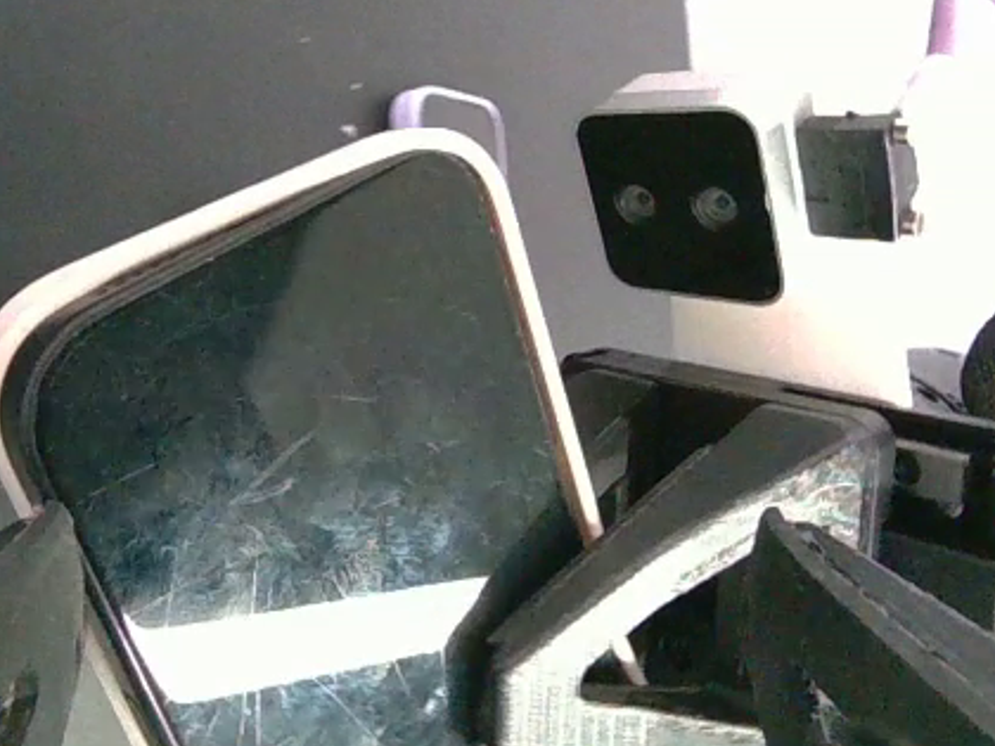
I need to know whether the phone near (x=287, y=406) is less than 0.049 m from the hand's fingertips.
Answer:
Yes
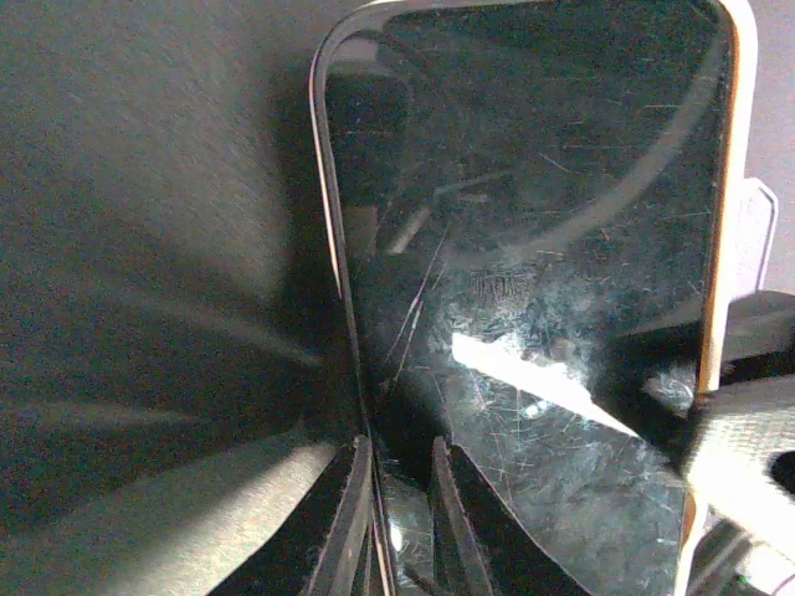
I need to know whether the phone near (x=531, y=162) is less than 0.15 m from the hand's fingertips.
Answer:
Yes
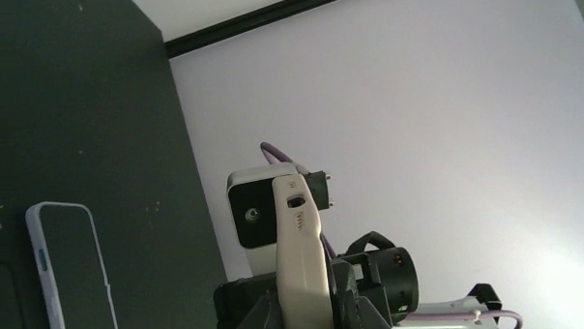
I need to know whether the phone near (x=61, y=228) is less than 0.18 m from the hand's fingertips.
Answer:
No
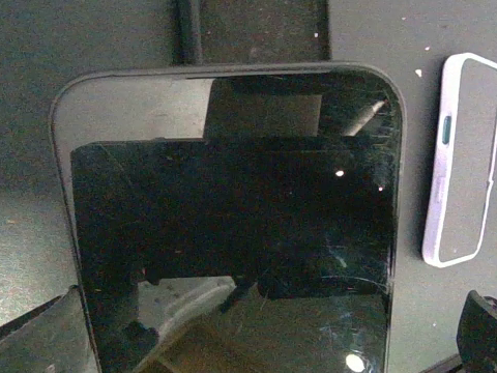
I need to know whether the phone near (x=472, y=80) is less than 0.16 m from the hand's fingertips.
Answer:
No
